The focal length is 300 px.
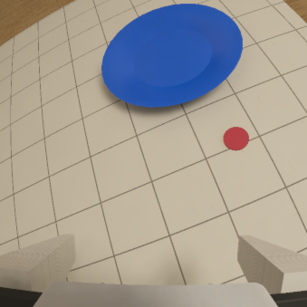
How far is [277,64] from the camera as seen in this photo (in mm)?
305

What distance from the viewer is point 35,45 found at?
18.39 inches

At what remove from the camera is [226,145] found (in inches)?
11.01

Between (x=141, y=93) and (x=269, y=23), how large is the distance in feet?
0.613

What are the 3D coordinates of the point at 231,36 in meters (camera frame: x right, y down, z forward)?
(0.089, -0.136, 0.321)

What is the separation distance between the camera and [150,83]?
13.39 inches

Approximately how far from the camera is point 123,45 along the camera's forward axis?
0.371 m

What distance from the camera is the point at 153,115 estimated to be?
32.3 cm

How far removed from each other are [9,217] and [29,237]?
4.4cm

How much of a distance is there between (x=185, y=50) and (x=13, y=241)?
304 millimetres

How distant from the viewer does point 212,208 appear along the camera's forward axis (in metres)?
0.260

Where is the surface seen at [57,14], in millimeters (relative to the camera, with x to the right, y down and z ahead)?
(-176, -259, 494)

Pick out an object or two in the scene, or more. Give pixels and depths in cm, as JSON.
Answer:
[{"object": "plate", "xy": [171, 55], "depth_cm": 34.9}, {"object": "coin", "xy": [235, 138], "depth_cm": 28.0}]

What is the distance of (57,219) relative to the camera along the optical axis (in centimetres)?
30.4
